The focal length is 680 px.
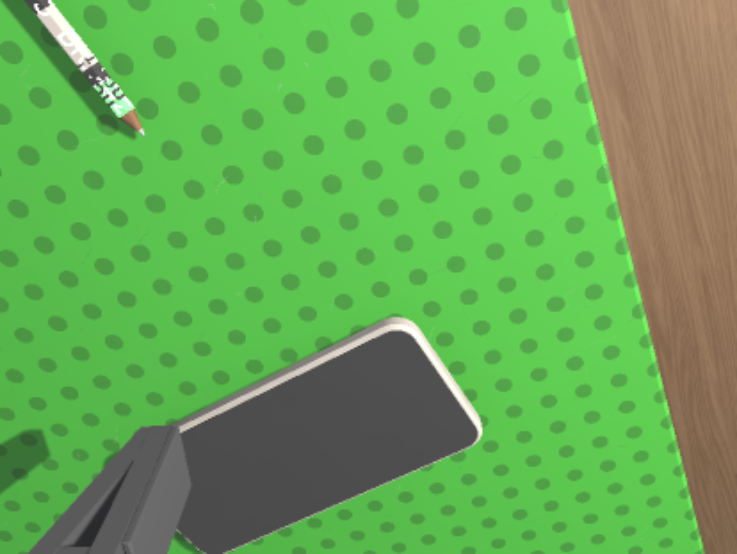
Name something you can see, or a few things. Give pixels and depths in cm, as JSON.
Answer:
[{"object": "phone", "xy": [321, 435], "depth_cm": 30.3}]

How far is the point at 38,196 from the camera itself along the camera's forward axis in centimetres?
26.2

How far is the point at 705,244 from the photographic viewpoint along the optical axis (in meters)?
0.929

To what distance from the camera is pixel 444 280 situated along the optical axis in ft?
0.888

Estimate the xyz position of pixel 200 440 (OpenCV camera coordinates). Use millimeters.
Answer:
(-73, 72, 307)

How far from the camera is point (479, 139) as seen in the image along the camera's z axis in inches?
9.51

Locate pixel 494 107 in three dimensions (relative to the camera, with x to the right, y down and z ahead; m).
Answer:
(0.044, -0.059, 0.236)

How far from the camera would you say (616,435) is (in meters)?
0.307

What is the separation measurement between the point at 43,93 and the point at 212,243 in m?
0.076

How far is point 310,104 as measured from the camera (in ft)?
0.783

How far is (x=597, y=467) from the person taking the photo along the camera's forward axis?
317 mm

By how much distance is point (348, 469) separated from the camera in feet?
1.023

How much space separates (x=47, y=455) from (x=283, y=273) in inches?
5.89
